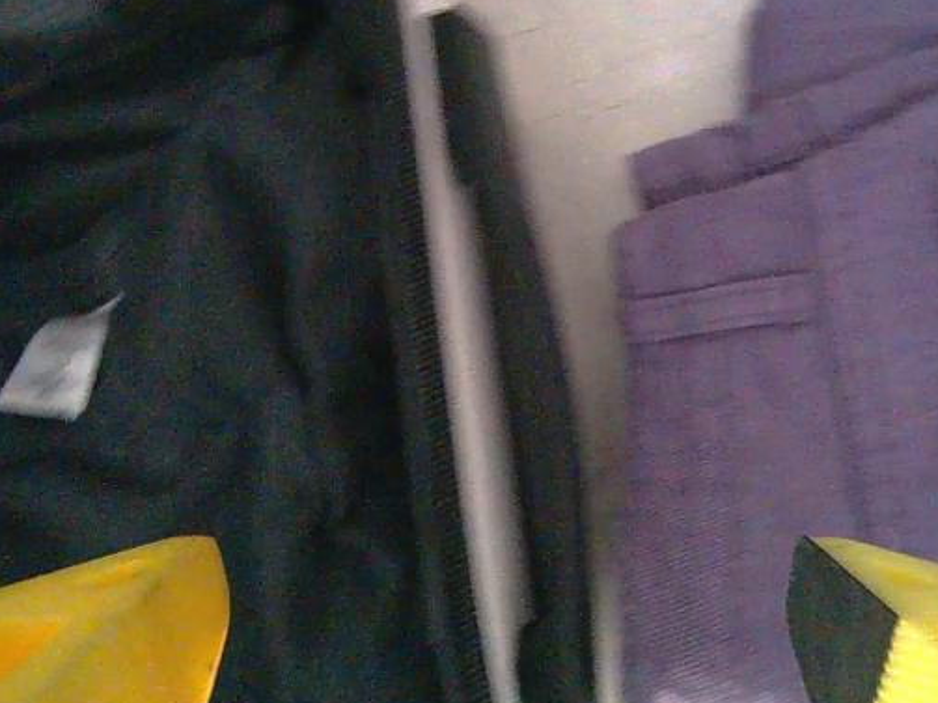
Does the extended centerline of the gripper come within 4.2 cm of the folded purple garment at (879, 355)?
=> no
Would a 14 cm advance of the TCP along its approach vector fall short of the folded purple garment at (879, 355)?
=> no
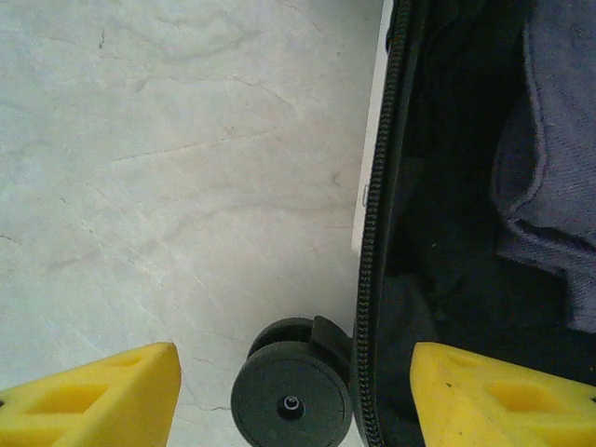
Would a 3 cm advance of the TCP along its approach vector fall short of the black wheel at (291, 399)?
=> yes
